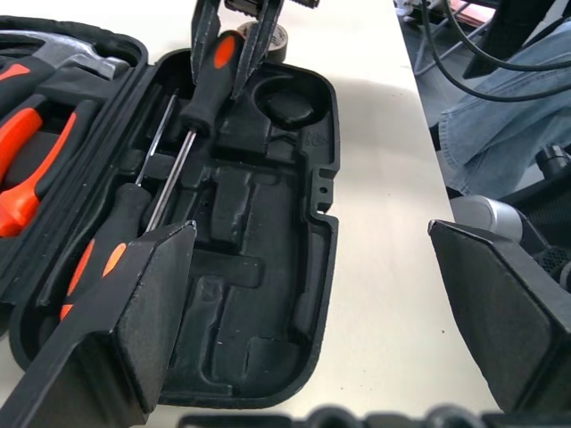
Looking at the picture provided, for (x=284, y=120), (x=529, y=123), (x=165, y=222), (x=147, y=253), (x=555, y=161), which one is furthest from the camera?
(x=529, y=123)

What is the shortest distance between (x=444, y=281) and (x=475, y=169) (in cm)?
88.8

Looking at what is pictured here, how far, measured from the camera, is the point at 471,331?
8.1cm

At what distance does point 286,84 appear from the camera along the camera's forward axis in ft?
0.903

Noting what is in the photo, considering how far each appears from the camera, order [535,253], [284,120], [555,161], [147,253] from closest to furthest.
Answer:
[147,253], [284,120], [535,253], [555,161]

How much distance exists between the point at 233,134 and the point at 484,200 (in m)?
0.319

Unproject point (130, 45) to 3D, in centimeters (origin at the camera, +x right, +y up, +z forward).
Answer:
(-11.9, 13.2, 26.9)

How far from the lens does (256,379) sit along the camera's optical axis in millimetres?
161

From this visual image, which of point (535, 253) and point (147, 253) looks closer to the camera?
point (147, 253)

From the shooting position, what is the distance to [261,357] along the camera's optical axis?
168 mm

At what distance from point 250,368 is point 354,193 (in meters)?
0.135

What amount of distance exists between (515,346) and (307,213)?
0.467 ft

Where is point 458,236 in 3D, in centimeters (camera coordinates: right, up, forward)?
(4.3, -0.5, 8.8)

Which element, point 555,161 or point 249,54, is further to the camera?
point 555,161

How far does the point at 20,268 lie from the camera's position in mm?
162

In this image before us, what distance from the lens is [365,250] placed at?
221 millimetres

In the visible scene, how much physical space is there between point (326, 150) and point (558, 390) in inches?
7.51

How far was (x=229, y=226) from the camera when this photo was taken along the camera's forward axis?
195mm

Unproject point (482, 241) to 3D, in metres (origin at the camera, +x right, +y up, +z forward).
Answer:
(0.044, -0.006, 0.079)

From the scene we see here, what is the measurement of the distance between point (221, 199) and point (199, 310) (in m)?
0.065

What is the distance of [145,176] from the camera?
20.6cm

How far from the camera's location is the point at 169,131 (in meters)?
0.231

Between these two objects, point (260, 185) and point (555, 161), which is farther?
point (555, 161)
